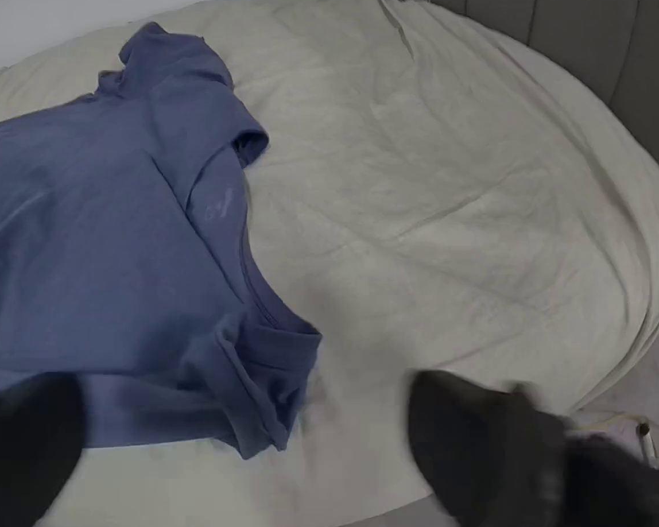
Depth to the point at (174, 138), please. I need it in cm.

24.8 cm.

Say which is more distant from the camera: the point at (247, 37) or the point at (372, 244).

The point at (247, 37).

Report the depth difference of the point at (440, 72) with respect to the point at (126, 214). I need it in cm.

16.6 cm.

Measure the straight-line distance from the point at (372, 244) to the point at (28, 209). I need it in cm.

29.0 cm.

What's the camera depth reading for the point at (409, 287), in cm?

20.6 cm.

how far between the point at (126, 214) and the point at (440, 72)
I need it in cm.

40.9 cm.

